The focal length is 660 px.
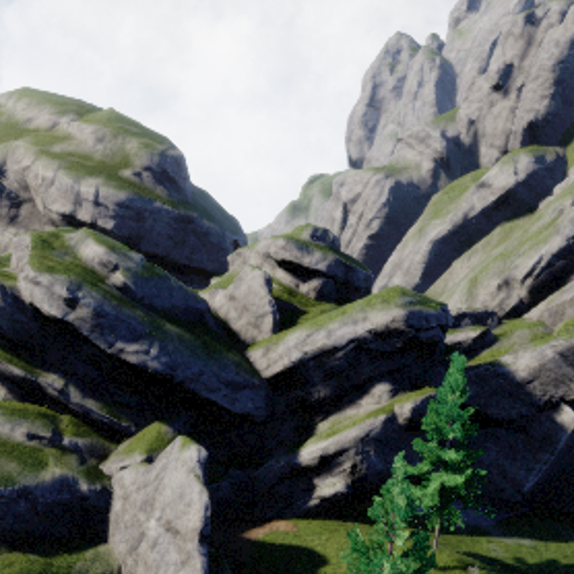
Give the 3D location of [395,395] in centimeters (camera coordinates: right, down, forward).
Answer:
(629, 631, 3706)

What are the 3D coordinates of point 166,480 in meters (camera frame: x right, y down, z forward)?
(-5.67, 9.37, 31.93)

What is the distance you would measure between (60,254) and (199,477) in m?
15.5

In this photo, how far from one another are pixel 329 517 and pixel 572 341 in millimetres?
18744

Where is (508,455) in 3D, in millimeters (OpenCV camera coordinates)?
(14474, 11024, 40927)

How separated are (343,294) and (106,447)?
20.0 m

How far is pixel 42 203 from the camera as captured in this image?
6200 cm

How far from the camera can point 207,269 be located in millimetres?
64653

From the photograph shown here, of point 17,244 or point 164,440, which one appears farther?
point 17,244

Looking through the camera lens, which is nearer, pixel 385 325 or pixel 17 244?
pixel 385 325

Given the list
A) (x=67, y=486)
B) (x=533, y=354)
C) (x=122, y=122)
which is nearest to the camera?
(x=67, y=486)

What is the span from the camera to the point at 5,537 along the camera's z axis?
106 ft

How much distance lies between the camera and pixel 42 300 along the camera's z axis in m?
36.2

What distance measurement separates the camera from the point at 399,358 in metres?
37.2

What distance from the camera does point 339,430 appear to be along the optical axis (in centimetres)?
3663

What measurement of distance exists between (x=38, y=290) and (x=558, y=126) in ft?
212

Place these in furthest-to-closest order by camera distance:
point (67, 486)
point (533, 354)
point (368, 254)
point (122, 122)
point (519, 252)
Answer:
point (368, 254) → point (122, 122) → point (519, 252) → point (533, 354) → point (67, 486)

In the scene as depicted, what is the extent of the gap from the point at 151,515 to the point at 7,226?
132 ft

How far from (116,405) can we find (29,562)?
946 centimetres

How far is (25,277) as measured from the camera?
36.8 m

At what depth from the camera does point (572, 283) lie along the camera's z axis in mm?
47398

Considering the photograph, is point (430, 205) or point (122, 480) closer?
point (122, 480)

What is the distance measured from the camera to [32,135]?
6751 centimetres
